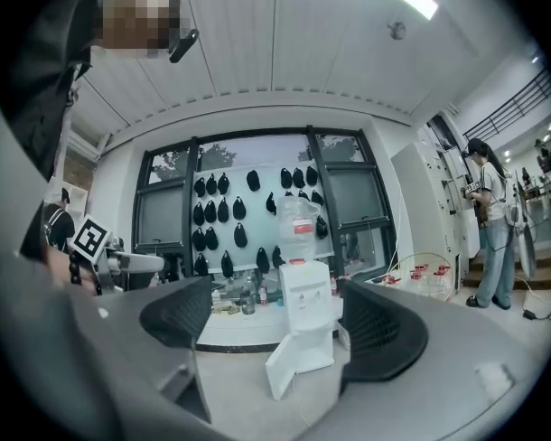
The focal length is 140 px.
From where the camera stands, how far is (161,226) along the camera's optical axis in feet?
4.816

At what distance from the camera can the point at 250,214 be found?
5.232 ft

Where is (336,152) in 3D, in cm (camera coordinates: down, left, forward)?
(-103.4, -93.5, 185.1)

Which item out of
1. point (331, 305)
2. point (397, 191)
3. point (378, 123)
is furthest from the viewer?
point (378, 123)

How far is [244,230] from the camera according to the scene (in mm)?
1544

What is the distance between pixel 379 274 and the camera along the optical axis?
59.77 inches

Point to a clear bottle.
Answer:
(298, 226)

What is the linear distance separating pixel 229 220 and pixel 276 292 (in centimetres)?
100.1

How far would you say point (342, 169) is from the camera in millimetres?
1703

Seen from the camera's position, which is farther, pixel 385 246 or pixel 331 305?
pixel 385 246

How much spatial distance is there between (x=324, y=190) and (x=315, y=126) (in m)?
1.085

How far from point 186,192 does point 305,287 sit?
1.655m

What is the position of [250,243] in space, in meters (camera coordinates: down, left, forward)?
(0.265, 0.284, 1.545)

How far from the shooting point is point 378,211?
167.5cm

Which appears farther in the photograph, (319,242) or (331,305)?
(319,242)

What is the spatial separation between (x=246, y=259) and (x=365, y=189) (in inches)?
72.77

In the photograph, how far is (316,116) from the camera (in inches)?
63.25

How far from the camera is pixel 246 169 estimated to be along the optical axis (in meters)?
1.677
